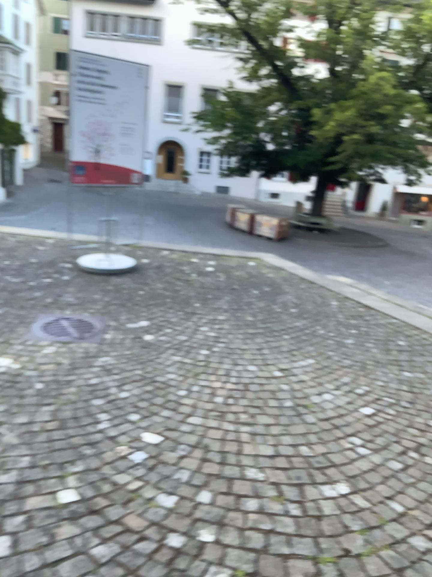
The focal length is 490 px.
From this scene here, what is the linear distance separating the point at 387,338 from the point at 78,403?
2.73 metres

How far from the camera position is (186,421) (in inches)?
102

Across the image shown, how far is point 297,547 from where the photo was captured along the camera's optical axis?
177cm

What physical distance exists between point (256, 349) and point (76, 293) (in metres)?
1.97

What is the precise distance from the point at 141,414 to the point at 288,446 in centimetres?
79

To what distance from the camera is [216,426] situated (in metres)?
2.57

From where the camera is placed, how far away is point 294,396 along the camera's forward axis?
3004 mm

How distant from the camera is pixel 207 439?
2.43 metres

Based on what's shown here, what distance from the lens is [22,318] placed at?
3.99 m

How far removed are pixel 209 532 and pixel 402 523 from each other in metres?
0.81

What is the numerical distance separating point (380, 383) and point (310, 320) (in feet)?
4.20

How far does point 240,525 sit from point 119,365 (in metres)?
1.65

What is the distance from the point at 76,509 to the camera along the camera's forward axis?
1.85m

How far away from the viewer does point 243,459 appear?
2279 mm

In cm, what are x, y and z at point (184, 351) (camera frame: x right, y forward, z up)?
(-23, 358, -51)

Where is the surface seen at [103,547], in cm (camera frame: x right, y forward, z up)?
(-38, 168, -91)

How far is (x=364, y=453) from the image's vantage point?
2.43m

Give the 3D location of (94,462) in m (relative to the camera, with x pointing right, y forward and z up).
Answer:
(-0.54, 2.16, -0.80)
